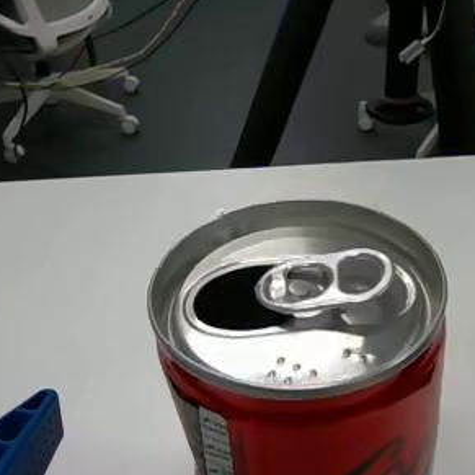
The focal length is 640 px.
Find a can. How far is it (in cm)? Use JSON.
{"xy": [306, 381], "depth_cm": 9.5}
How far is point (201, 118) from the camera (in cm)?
244.7
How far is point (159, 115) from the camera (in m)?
2.480
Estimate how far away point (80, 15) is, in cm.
218.5
